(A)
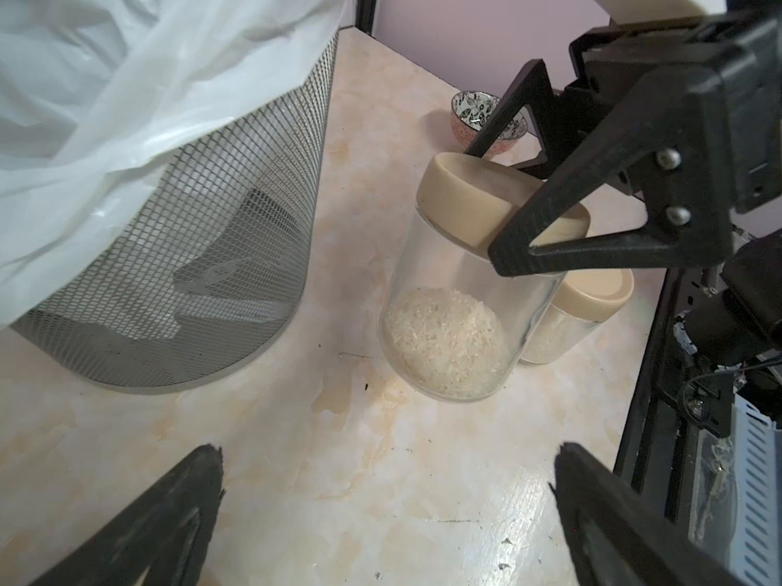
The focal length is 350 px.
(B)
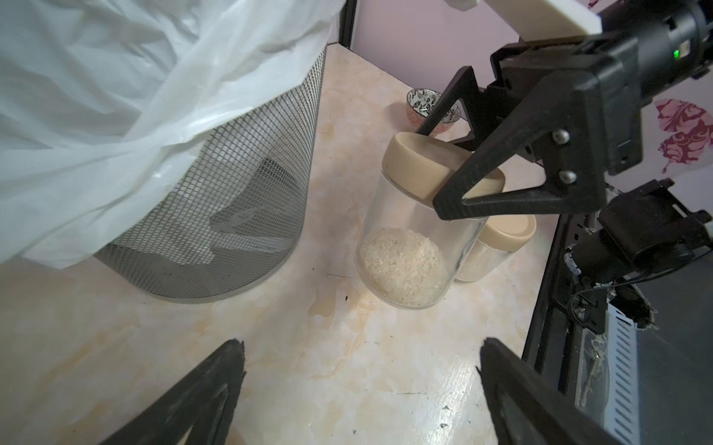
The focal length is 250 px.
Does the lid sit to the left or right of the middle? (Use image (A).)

right

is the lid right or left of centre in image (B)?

right

